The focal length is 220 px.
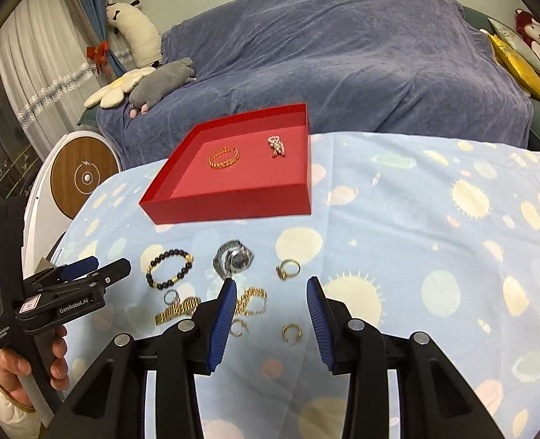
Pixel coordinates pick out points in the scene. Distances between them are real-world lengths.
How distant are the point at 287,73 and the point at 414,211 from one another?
75.6 cm

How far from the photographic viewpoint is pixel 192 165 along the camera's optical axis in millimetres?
414

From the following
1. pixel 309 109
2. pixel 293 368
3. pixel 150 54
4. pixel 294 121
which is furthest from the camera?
pixel 150 54

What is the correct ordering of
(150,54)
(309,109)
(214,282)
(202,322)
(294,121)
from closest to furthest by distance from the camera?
(202,322) < (214,282) < (294,121) < (309,109) < (150,54)

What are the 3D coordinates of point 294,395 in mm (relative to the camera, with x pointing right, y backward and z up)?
(20, -138, -142)

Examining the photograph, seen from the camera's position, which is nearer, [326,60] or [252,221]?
[252,221]

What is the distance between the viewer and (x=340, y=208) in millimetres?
255

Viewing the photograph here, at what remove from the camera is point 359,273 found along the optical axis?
0.20 metres

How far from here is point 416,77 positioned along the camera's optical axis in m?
0.56

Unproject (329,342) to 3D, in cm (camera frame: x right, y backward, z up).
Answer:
(2.1, -6.8, -4.3)

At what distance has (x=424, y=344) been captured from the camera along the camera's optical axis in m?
0.06

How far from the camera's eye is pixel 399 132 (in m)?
0.67

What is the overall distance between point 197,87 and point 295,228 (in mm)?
1019

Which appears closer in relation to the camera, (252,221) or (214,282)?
(214,282)

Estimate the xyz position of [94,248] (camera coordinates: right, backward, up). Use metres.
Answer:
(-0.341, -0.333, -0.054)

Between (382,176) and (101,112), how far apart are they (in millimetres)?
1398

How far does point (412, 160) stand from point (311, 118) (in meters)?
0.55

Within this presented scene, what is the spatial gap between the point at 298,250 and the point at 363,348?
174 mm

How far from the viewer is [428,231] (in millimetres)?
200

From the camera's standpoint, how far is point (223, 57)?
3.396 feet

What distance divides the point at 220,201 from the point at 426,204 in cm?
25.0

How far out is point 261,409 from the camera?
13.5cm
